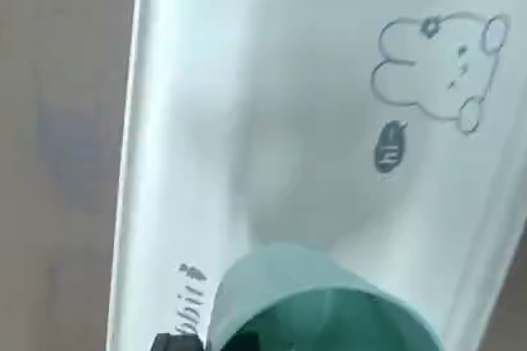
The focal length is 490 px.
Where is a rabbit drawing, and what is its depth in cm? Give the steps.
Pixel: (442, 70)
Edge pixels: (379, 41), (493, 77)
Size in pixels = √((493 − 379)² + (77 − 41)²) = 120 px
Physical size ≈ 6.3 cm
Depth = focal length × physical size ÷ size in pixels = 490 × 6.3 ÷ 120 = 25.7 cm
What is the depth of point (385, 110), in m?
0.26
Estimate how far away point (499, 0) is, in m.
0.24
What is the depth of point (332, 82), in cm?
25.3
